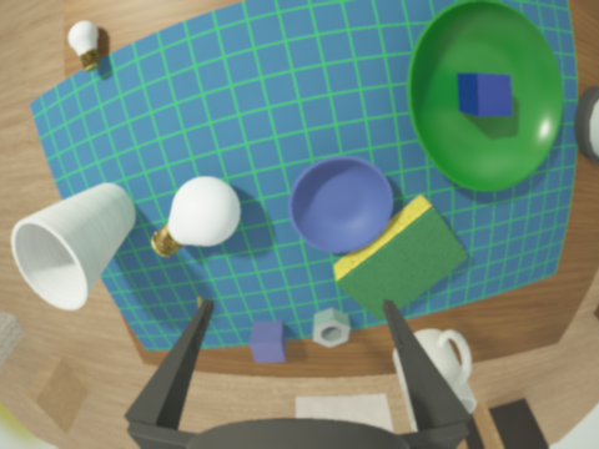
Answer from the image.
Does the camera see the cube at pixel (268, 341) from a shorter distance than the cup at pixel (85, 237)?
no
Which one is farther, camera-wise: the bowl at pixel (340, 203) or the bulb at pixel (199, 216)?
the bowl
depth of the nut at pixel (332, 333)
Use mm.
335 millimeters
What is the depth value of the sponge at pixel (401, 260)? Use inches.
10.3 inches
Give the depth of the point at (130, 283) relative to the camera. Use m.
0.317 meters
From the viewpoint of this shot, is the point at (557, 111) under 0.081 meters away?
no
